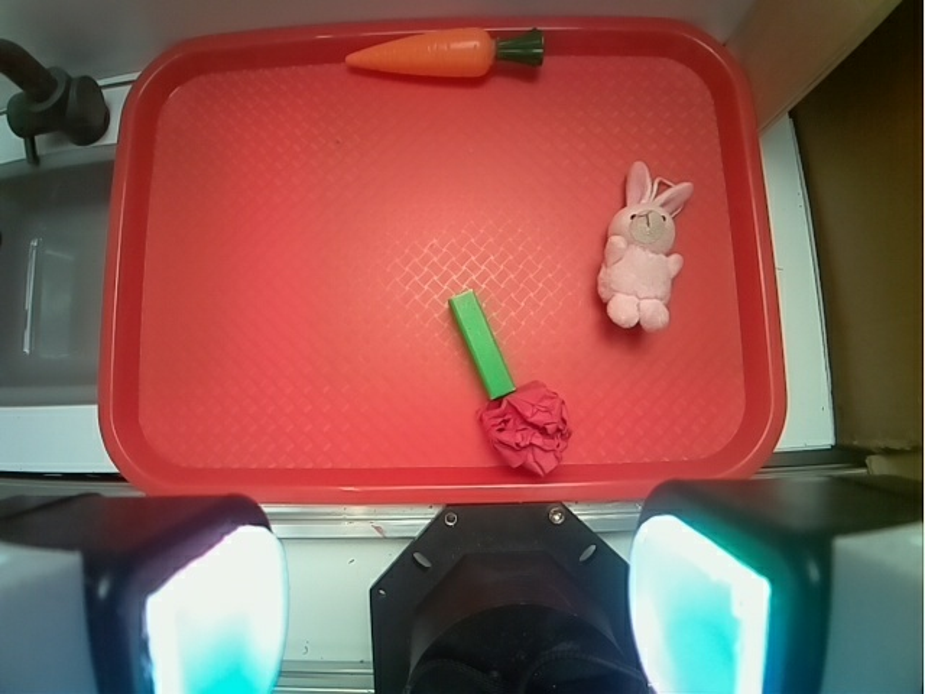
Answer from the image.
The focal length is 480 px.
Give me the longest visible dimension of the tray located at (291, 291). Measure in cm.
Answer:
43.0 cm.
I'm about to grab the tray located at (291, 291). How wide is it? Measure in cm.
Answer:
27.5 cm.
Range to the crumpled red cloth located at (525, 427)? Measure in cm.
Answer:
26.4 cm.
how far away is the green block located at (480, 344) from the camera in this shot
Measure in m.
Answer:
0.275 m.
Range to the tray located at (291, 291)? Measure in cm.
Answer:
30.9 cm.
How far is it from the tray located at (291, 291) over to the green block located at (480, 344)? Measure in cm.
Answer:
13.0 cm.
